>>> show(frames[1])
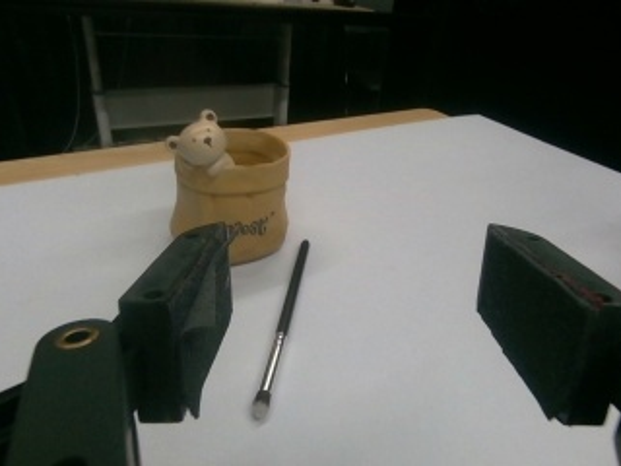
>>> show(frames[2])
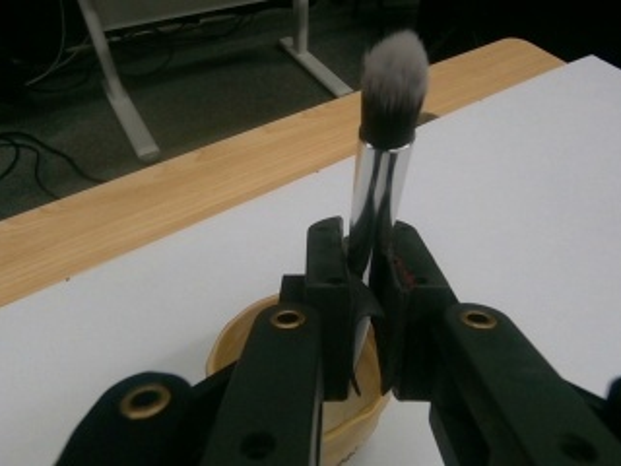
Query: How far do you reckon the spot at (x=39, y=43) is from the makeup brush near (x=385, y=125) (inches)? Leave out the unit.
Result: 72.2
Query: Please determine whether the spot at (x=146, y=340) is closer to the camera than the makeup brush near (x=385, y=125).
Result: Nope
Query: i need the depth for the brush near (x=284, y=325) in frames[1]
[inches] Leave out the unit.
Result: 10.0
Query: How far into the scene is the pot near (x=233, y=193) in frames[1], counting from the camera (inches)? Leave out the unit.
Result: 10.6
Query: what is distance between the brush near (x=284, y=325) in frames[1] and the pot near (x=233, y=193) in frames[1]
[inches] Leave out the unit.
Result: 3.5
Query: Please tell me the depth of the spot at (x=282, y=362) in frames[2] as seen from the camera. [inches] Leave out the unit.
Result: 2.5
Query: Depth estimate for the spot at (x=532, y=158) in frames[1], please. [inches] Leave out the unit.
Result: 22.0
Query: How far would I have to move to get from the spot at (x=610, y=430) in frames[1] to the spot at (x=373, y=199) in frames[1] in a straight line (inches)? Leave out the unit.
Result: 10.1
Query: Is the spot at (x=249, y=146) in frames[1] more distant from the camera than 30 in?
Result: Nope
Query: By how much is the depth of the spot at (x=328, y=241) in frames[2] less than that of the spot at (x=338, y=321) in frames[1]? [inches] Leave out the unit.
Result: 6.6
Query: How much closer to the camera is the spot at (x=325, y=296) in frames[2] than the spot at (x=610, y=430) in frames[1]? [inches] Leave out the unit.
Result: 5.6
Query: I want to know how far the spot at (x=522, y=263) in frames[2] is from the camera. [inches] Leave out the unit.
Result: 12.0
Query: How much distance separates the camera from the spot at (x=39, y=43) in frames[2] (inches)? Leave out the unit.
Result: 58.6
